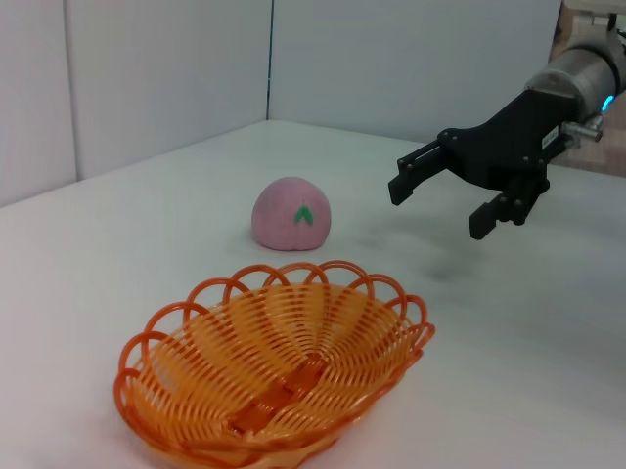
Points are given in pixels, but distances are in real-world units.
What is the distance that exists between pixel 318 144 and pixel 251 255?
36.2 cm

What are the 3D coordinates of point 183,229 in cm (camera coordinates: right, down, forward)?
(-10.2, -0.7, 49.7)

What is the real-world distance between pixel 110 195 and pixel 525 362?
38.8 cm

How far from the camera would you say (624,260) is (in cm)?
50.7

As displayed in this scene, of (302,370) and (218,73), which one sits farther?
(218,73)

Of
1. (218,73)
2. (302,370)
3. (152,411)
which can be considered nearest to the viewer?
(152,411)

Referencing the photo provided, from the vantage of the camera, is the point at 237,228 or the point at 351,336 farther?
the point at 237,228

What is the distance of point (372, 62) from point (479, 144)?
0.420m

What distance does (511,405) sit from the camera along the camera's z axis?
0.316 meters

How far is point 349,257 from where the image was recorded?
47.0 cm

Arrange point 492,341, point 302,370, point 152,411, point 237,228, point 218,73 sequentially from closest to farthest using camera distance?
point 152,411 → point 302,370 → point 492,341 → point 237,228 → point 218,73

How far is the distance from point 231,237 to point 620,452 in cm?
30.9

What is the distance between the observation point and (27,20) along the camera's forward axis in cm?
48.8

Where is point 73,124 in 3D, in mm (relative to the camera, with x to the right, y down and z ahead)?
(-215, -105, 558)

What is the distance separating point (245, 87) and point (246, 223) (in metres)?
0.348

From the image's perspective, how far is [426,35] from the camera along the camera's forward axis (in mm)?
776

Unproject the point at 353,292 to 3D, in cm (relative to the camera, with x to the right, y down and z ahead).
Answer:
(2.8, 3.3, 35.3)

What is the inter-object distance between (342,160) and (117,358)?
453mm

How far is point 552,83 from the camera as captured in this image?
1.437 ft

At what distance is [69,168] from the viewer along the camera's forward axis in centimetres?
56.7

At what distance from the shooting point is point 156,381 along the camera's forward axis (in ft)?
0.902

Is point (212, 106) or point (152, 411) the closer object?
point (152, 411)

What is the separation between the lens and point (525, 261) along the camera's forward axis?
48.9cm
